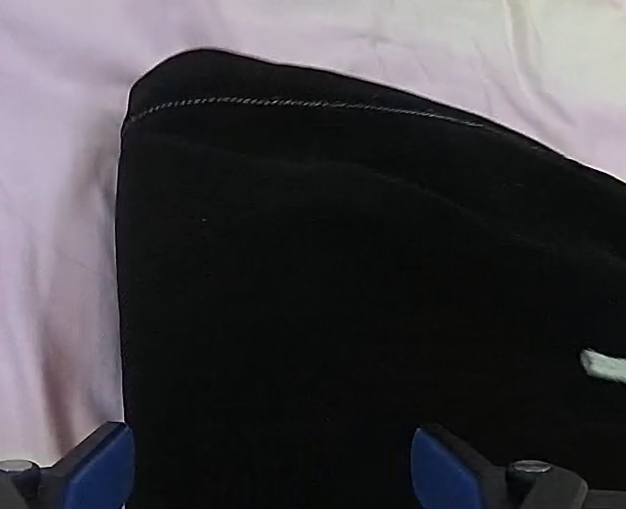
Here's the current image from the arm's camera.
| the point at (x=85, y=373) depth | 22.5 centimetres |
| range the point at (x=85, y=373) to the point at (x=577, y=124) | 41.7 centimetres |
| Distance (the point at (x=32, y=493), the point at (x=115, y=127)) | 22.0 centimetres |
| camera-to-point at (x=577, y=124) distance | 49.2 centimetres |
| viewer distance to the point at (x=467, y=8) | 50.6 centimetres |
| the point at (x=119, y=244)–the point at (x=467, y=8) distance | 38.4 centimetres |
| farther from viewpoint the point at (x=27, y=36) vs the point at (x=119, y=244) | the point at (x=27, y=36) |
